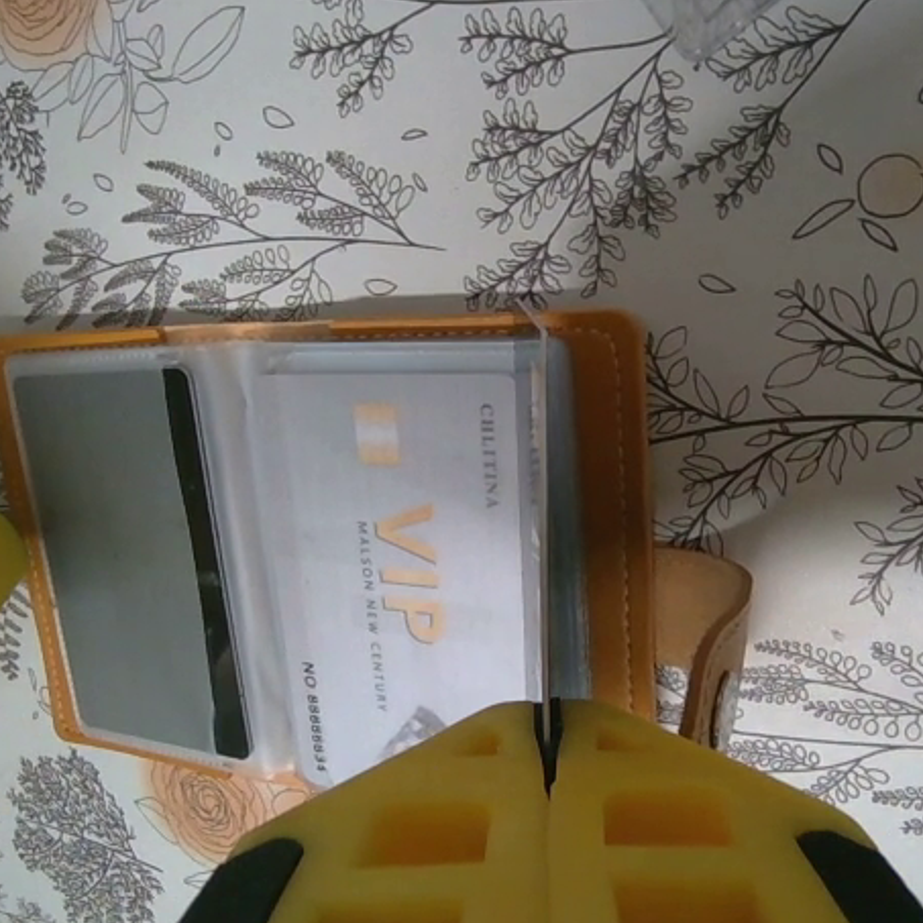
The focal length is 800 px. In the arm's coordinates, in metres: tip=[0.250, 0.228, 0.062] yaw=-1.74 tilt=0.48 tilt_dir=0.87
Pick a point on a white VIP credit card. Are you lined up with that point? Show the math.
White VIP credit card: at (400, 543)
Where the gripper would land: (650, 604)
Offset right in the image ≈ -0.045 m
Offset up in the image ≈ 0.008 m
Image right, in the arm's axes = (cos(yaw), sin(yaw)) = (cos(-1.74), sin(-1.74)) = (-0.168, -0.986)
Image up, in the arm's axes = (-sin(yaw), cos(yaw)) = (0.986, -0.168)
Move = offset right × image right + offset up × image up = -0.045 × (-0.168, -0.986) + 0.008 × (0.986, -0.168) = (0.015, 0.043) m
Goal = tip + move = (0.250, 0.228) + (0.015, 0.043) = (0.265, 0.271) m
Distance to move = √(0.015² + 0.043²) = 0.046 m
Lined up (within 0.02 m)? 0.046 ≥ 0.02, so no
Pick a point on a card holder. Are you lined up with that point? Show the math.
Card holder: at (614, 481)
Where the gripper would land: (650, 604)
Offset right in the image ≈ -0.006 m
Offset up in the image ≈ 0.021 m
Image right, in the arm's axes = (cos(yaw), sin(yaw)) = (cos(-1.74), sin(-1.74)) = (-0.168, -0.986)
Image up, in the arm's axes = (-sin(yaw), cos(yaw)) = (0.986, -0.168)
Move = offset right × image right + offset up × image up = -0.006 × (-0.168, -0.986) + 0.021 × (0.986, -0.168) = (0.022, 0.002) m
Goal = tip + move = (0.250, 0.228) + (0.022, 0.002) = (0.272, 0.230) m
Distance to move = √(0.022² + 0.002²) = 0.022 m
Lined up (within 0.02 m)? 0.022 ≥ 0.02, so no
